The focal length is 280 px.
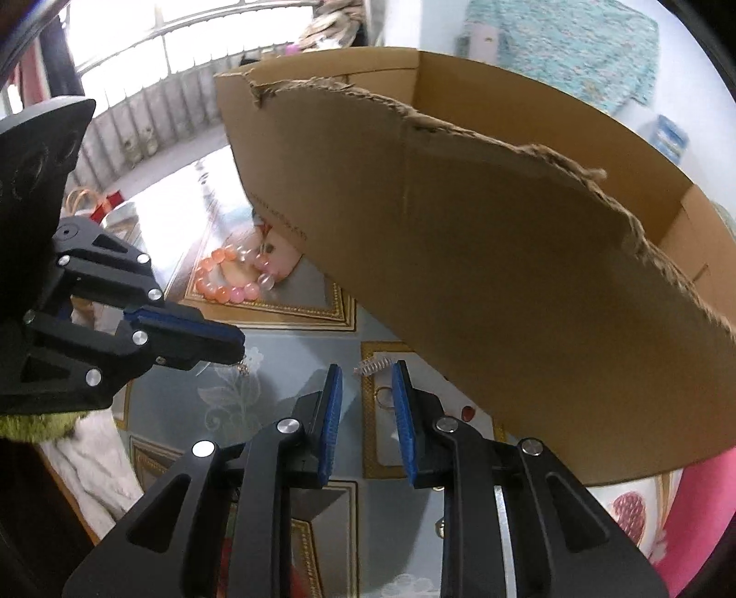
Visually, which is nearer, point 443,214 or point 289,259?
point 443,214

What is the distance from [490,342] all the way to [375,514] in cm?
8.8

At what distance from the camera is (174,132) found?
159.5 cm

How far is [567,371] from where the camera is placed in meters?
0.067

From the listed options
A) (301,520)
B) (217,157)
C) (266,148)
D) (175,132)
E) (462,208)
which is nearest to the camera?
(462,208)

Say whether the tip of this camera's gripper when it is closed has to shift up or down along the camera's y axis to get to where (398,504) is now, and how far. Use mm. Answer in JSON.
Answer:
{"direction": "down", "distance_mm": 51}

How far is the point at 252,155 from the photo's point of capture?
145 mm

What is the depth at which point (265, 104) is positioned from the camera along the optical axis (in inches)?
3.85

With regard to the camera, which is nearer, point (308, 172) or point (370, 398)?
point (308, 172)

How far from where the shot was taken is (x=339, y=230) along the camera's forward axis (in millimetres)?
123

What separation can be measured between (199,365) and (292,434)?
0.096m

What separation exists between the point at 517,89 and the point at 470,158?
23.1cm

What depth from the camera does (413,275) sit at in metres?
0.101

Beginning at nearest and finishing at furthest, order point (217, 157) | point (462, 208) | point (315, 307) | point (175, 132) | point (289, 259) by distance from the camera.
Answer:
1. point (462, 208)
2. point (315, 307)
3. point (289, 259)
4. point (217, 157)
5. point (175, 132)

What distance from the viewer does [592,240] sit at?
1.67 inches

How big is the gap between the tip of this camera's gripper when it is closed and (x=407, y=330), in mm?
31

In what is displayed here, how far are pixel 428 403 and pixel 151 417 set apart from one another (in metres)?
0.150

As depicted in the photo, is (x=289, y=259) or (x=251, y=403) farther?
(x=289, y=259)

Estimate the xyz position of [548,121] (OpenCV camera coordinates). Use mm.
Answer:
(161, -162, 172)

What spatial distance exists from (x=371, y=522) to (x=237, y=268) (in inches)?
6.68

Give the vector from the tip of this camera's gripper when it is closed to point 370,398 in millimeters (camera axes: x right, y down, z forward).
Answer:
(1, 8, 2)

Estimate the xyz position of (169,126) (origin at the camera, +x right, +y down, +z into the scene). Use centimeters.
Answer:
(-159.7, -144.5, 152.7)

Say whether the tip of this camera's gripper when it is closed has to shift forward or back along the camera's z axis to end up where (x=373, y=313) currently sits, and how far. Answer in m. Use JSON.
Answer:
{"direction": "forward", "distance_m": 0.023}

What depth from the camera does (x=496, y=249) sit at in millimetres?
65

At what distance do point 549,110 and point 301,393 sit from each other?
290 mm

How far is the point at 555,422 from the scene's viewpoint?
3.28 inches

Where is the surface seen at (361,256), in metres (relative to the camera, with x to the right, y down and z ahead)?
(-0.002, -0.021, 0.122)
